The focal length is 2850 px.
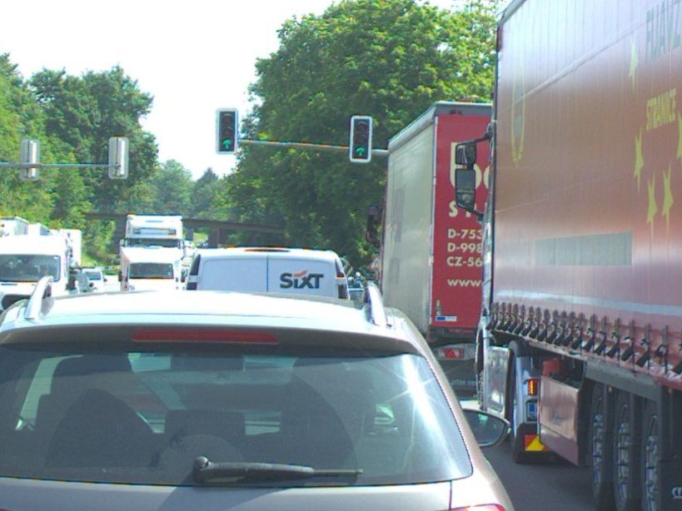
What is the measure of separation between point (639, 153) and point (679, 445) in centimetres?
213

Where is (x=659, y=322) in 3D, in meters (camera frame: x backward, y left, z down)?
(-16.35, -1.82, 0.38)

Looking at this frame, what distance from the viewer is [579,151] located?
21.2 metres

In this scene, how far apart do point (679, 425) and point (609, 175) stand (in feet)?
10.4

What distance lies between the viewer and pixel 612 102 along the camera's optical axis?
19118 millimetres

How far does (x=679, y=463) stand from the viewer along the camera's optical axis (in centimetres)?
1621

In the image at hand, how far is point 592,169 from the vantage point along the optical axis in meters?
20.3

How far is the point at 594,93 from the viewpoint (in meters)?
20.3

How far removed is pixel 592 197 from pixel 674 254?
4492 millimetres

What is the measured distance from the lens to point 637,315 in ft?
57.4

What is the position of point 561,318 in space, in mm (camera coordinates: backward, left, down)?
(-22290, -1721, 488)

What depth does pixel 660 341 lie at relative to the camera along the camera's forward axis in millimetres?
16152

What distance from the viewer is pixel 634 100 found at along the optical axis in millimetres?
17825

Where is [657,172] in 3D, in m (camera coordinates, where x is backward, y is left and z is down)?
(-16.72, -1.85, -0.48)

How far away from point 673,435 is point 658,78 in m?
2.10

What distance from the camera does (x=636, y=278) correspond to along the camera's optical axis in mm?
17535
